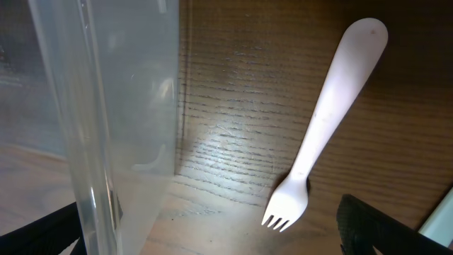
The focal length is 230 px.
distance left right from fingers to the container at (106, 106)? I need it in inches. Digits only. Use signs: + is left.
+3.3
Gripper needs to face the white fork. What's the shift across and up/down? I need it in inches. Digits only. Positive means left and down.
-2.4, -0.5
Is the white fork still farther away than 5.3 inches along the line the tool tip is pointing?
no
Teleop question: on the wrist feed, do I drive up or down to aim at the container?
up
